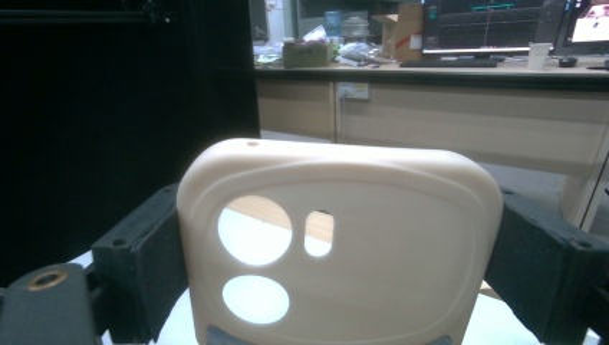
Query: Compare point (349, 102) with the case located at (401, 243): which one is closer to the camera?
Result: The closer one is the case located at (401, 243).
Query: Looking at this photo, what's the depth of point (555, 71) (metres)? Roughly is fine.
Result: I'd estimate 1.1 m.
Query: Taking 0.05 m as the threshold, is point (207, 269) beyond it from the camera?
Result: Yes
